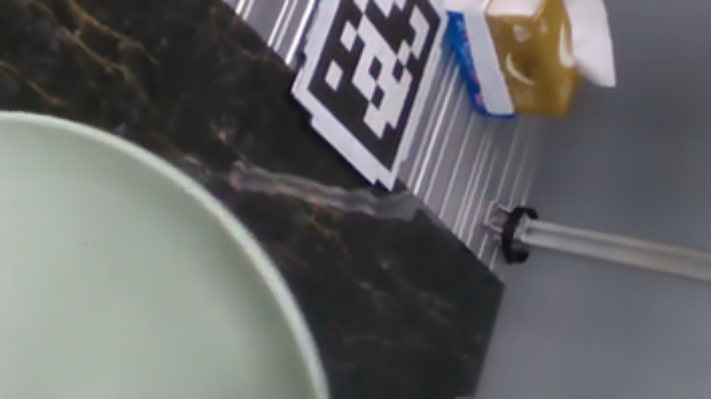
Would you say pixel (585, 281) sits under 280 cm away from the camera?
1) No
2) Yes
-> 2) Yes
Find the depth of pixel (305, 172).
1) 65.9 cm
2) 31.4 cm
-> 1) 65.9 cm
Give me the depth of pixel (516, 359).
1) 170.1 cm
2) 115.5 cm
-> 2) 115.5 cm
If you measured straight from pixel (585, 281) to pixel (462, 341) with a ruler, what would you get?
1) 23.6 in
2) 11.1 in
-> 2) 11.1 in
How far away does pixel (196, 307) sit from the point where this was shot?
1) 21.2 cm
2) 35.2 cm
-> 1) 21.2 cm
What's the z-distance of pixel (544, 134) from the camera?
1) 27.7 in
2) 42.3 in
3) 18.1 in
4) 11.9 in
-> 2) 42.3 in
